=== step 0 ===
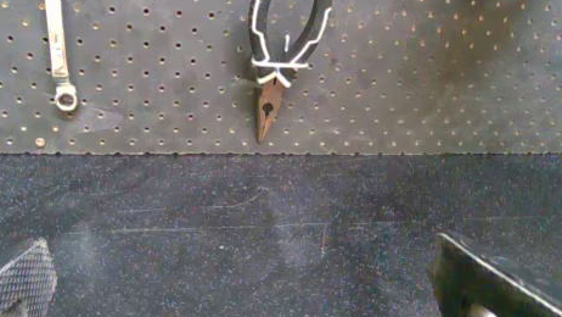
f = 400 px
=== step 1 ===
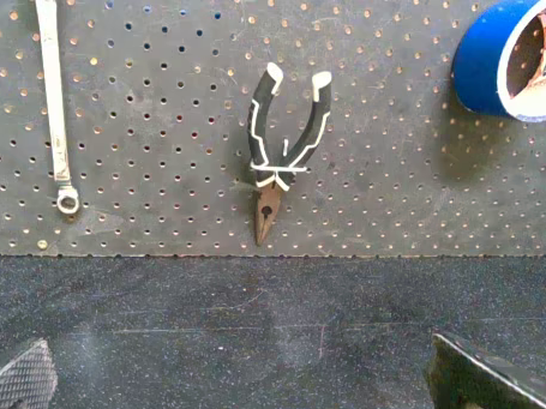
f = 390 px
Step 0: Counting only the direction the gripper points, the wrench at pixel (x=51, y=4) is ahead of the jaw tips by 22.1 cm.
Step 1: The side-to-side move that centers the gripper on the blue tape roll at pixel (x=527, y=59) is 23.5 cm right.
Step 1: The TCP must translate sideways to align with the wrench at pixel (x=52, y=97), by 15.0 cm left.
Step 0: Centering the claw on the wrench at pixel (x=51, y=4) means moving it 15.1 cm left and 1.6 cm up.
